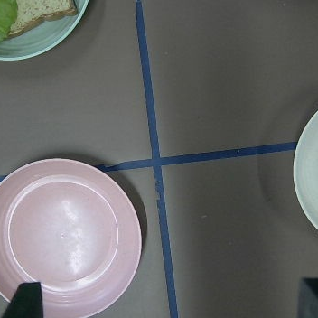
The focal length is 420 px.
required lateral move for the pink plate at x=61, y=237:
Left
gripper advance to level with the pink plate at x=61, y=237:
14.2 in
